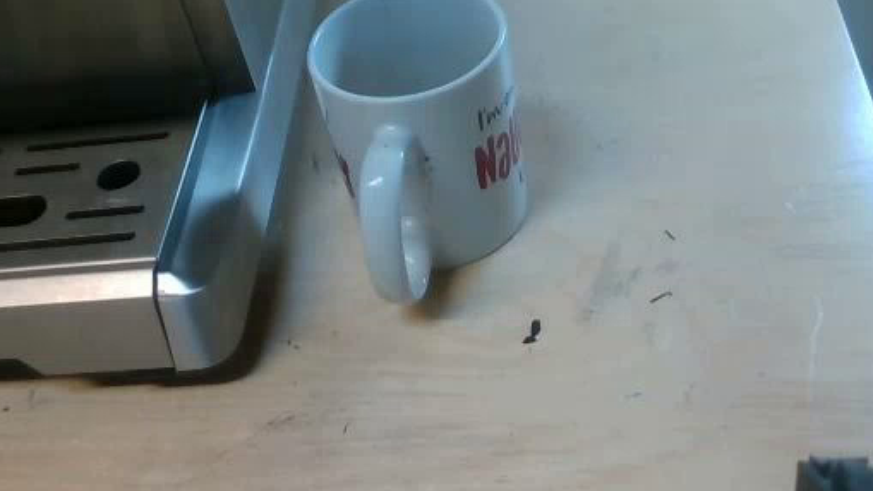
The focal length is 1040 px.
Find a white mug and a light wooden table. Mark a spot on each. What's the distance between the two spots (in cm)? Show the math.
White mug: pixel (436, 145), depth: about 41.3 cm
Light wooden table: pixel (577, 454), depth: about 39.5 cm
Difference across the image: about 13.1 cm
Depth difference = 41.3 - 39.5 = 1.8 cm
Distance = sqrt(difference across the image^2 + depth difference^2) = sqrt(13.1^2 + 1.8^2) = 13.2 cm
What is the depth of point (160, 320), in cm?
41.3
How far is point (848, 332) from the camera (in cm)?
41.4
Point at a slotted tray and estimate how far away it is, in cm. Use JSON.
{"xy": [28, 213], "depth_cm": 44.8}
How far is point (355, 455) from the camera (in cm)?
40.8
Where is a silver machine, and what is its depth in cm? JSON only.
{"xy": [216, 256], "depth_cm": 41.9}
